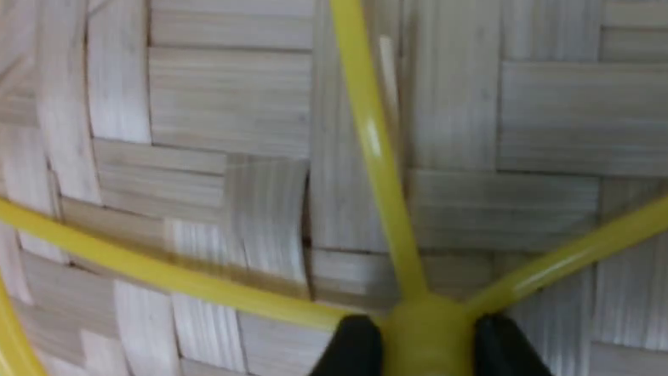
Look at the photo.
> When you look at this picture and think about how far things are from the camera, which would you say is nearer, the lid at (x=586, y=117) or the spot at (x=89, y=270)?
lid at (x=586, y=117)
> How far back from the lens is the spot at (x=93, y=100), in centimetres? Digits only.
13.8
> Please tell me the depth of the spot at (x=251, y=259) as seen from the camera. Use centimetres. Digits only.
13.1
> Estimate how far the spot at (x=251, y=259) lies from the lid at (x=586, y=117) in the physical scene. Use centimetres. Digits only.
5.9
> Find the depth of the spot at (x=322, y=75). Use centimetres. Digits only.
12.3
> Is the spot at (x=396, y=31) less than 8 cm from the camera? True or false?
false
